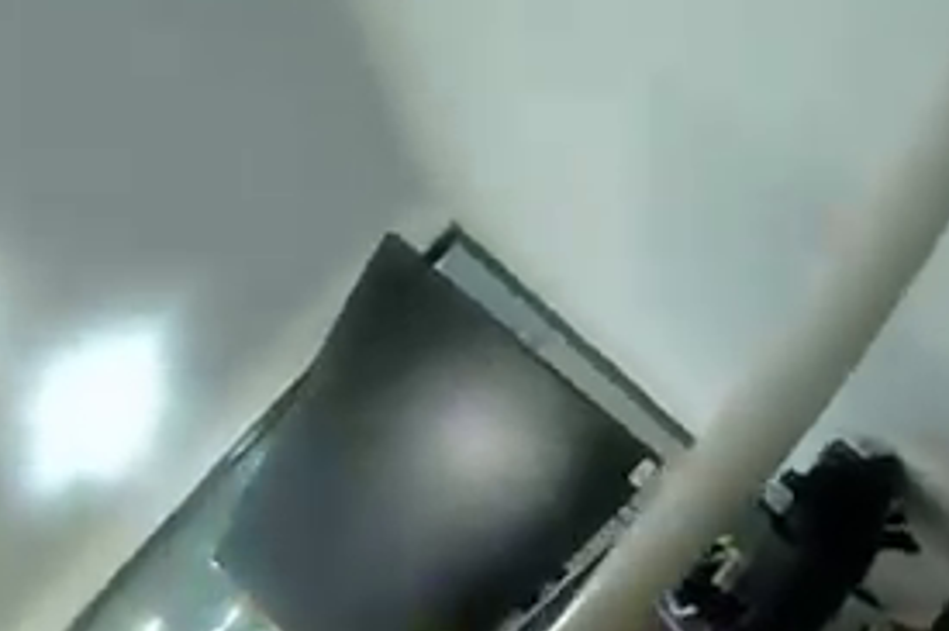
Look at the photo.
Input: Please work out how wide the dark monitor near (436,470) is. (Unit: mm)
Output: 370 mm
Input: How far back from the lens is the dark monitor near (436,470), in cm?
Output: 81.6 cm
